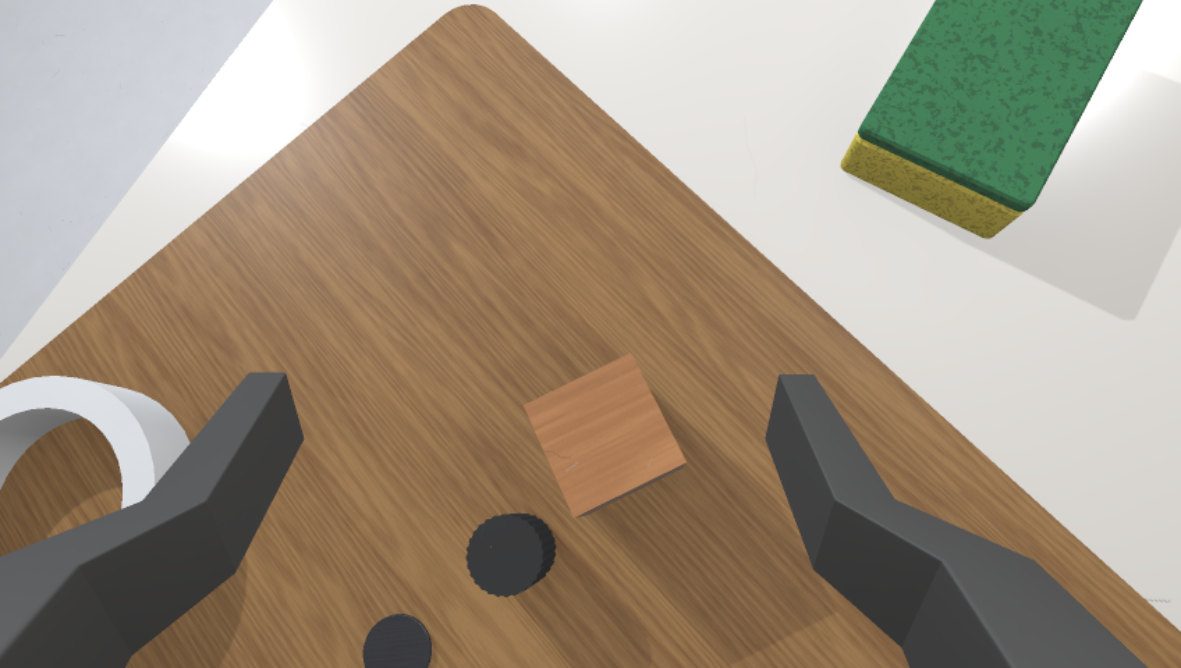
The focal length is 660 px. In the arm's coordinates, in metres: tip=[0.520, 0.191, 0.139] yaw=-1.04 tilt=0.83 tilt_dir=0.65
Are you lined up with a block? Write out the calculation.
Block: at (605, 436)
Going straight down, the gripper lands at: (595, 453)
Gap right in the image: about 0.003 m
Gap up in the image: about 0.005 m
Image right, in the arm's axes = (cos(yaw), sin(yaw)) = (cos(-1.04), sin(-1.04)) = (0.506, -0.862)
Image up, in the arm's axes = (-sin(yaw), cos(yaw)) = (0.862, 0.506)
Move = gap right * image right + gap up * image up = 0.003 * (0.506, -0.862) + 0.005 * (0.862, 0.506) = (0.006, 0.000) m
New position = tip + move = (0.520, 0.191) + (0.006, 0.000) = (0.526, 0.191) m
Length of the move = sqrt(0.006^2 + 0.000^2) = 0.006 m
Lined up (within 0.02 m)? 0.006 < 0.02, so yes
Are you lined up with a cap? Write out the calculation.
Cap: at (510, 553)
Going straight down, the gripper lands at: (595, 453)
Gap right in the image: about -0.029 m
Gap up in the image: about -0.032 m
Image right, in the arm's axes = (cos(yaw), sin(yaw)) = (cos(-1.04), sin(-1.04)) = (0.506, -0.862)
Image up, in the arm's axes = (-sin(yaw), cos(yaw)) = (0.862, 0.506)
Move = gap right * image right + gap up * image up = -0.029 * (0.506, -0.862) + (-0.032) * (0.862, 0.506) = (-0.042, 0.009) m
New position = tip + move = (0.520, 0.191) + (-0.042, 0.009) = (0.478, 0.200) m
Length of the move = sqrt((-0.042)^2 + 0.009^2) = 0.043 m
Lined up (within 0.02 m)? 0.043 >= 0.02, so no
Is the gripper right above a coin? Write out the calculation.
Coin: at (397, 643)
Going straight down, the gripper lands at: (595, 453)
Gap right in the image: about -0.075 m
Gap up in the image: about -0.064 m
Image right, in the arm's axes = (cos(yaw), sin(yaw)) = (cos(-1.04), sin(-1.04)) = (0.506, -0.862)
Image up, in the arm's axes = (-sin(yaw), cos(yaw)) = (0.862, 0.506)
Move = gap right * image right + gap up * image up = -0.075 * (0.506, -0.862) + (-0.064) * (0.862, 0.506) = (-0.093, 0.032) m
New position = tip + move = (0.520, 0.191) + (-0.093, 0.032) = (0.427, 0.223) m
Length of the move = sqrt((-0.093)^2 + 0.032^2) = 0.098 m
Lined up (within 0.02 m)? 0.098 >= 0.02, so no
